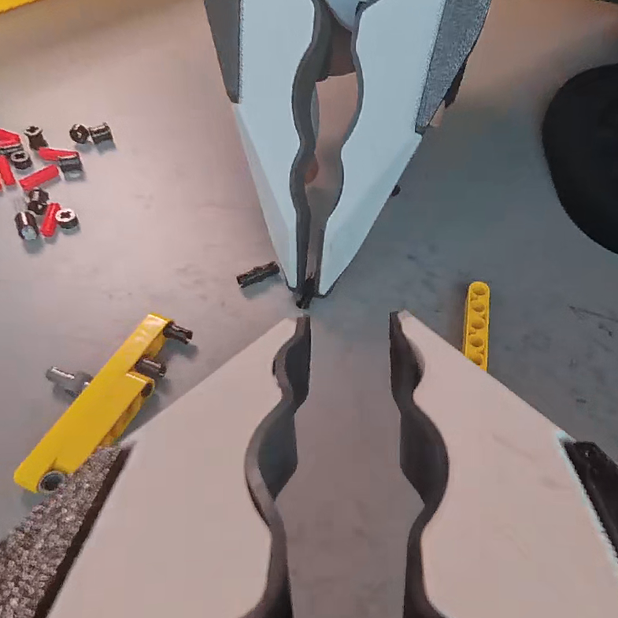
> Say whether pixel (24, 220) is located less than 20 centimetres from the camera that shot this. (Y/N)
N
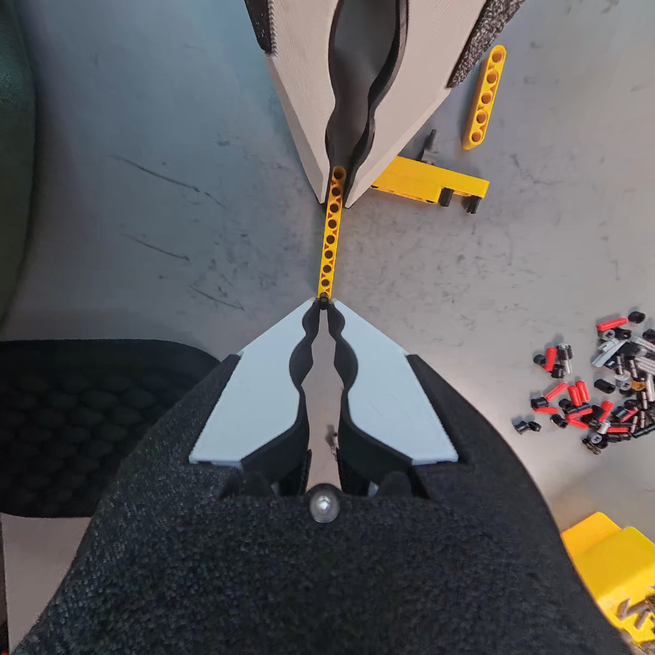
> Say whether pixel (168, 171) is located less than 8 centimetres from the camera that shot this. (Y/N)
N
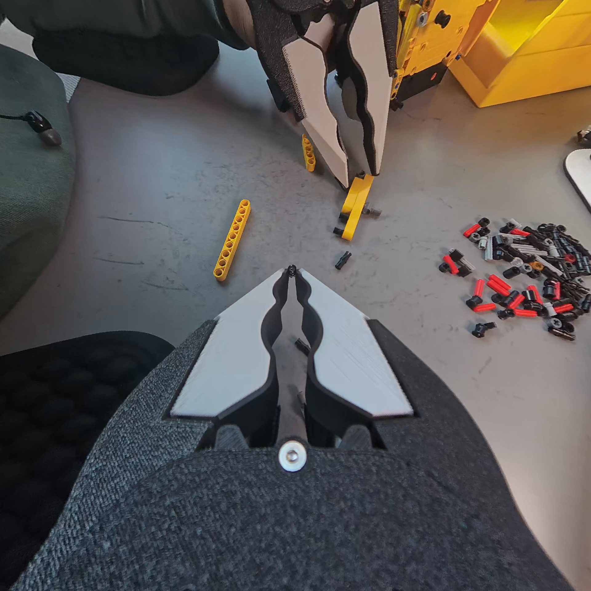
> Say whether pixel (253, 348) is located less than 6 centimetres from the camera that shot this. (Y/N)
N
